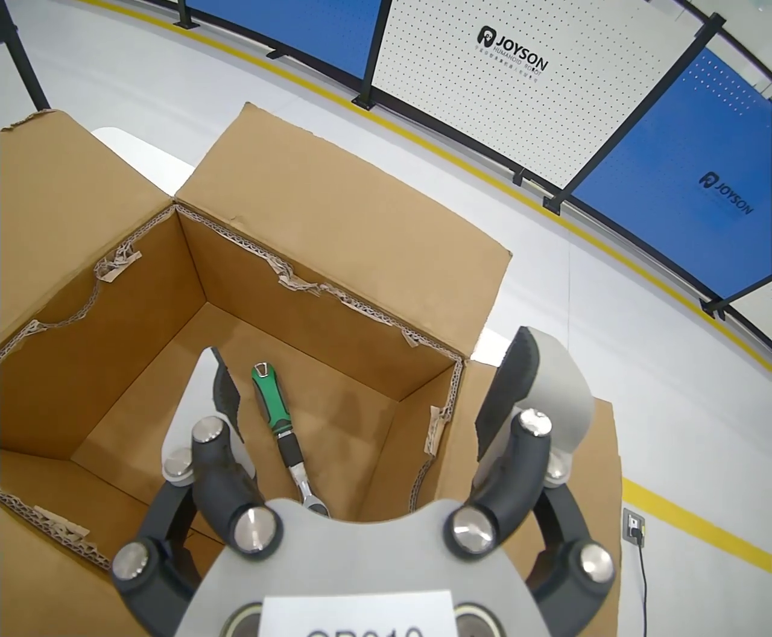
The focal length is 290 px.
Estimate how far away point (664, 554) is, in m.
1.076
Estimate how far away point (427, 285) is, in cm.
26.9
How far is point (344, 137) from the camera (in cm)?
165.6
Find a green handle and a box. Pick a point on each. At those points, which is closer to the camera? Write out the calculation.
Green handle: pixel (272, 403), depth ≈ 32.4 cm
Box: pixel (291, 253), depth ≈ 25.9 cm
Comparison: 25.9 < 32.4
Closer: box
